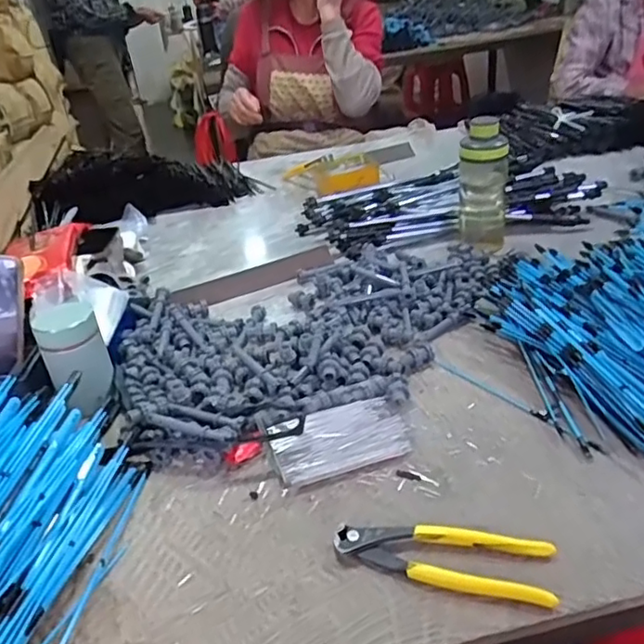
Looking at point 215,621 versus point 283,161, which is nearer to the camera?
point 215,621

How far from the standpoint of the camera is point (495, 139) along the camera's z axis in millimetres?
837

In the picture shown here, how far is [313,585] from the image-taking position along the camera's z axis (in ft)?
1.556

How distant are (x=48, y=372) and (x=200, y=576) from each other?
11.88 inches

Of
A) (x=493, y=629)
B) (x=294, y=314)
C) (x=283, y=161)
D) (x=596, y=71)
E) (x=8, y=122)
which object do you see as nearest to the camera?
(x=493, y=629)

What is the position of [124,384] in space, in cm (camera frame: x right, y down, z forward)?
(-22.0, 7.0, 68.6)

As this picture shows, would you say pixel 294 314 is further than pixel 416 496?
Yes

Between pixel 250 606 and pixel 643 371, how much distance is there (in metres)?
0.400

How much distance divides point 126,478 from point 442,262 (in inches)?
20.12

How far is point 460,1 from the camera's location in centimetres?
249.7

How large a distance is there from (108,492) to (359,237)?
54.4cm

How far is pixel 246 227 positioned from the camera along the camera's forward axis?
108.5 centimetres

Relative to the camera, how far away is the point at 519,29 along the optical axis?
232.0 cm

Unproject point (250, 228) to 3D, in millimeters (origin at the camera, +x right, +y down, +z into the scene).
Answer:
(-127, -165, 1083)

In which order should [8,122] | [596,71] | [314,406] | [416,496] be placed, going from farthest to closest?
1. [8,122]
2. [596,71]
3. [314,406]
4. [416,496]

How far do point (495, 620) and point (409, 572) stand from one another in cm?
6.9

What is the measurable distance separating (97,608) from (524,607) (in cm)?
32.0

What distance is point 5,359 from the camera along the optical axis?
664 mm

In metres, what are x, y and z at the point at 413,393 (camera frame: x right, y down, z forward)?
(0.098, 0.077, 0.656)

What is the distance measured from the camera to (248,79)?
155.4cm

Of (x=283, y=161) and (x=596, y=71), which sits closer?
(x=283, y=161)

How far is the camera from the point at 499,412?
619 millimetres

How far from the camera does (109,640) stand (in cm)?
45.0
